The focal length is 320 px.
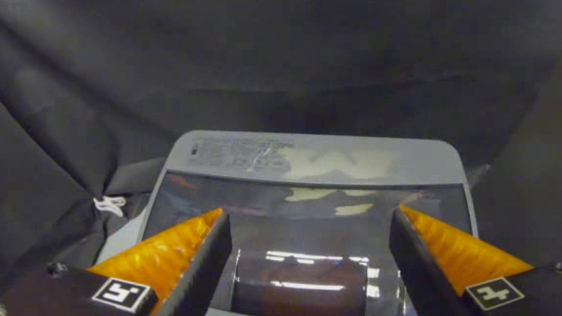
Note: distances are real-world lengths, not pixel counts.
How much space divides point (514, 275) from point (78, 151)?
0.75 meters

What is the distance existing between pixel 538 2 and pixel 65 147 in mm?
900

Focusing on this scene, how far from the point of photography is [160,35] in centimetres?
33.4

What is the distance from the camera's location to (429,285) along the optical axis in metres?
0.10

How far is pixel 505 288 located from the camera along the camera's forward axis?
73mm

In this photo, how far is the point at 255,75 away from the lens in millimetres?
376

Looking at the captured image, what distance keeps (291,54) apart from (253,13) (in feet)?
0.24

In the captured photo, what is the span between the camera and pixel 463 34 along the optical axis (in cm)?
28.6

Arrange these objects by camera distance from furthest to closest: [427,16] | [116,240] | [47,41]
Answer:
1. [116,240]
2. [47,41]
3. [427,16]

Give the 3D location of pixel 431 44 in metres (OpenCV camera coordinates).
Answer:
(0.170, -0.142, 0.305)

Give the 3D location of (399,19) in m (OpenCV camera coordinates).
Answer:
(0.125, -0.163, 0.282)

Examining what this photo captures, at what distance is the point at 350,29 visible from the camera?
0.993ft

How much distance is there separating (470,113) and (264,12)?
33.1 centimetres

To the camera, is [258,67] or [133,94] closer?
[258,67]

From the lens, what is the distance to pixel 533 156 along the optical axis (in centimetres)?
40.1

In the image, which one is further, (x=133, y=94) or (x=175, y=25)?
(x=133, y=94)

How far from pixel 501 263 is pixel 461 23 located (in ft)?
1.00

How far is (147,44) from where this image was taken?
0.35 m

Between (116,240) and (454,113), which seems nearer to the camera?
(454,113)

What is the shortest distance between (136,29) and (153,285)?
34.9cm

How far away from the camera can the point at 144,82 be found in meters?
0.41

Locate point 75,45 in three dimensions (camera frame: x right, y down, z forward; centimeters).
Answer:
(-30.6, -16.3, 35.8)

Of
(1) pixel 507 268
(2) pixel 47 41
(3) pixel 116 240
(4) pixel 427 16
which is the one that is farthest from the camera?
(3) pixel 116 240
